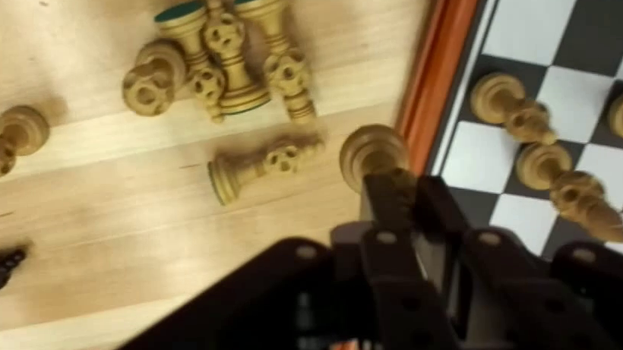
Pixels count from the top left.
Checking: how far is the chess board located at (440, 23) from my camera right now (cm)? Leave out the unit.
29.9

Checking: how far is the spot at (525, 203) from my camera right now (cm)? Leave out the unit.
34.0

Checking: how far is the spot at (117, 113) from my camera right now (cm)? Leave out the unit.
32.3

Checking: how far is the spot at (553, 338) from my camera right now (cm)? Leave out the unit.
9.0

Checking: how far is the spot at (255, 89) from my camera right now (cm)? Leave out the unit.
29.9

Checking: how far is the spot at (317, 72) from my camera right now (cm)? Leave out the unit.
32.0

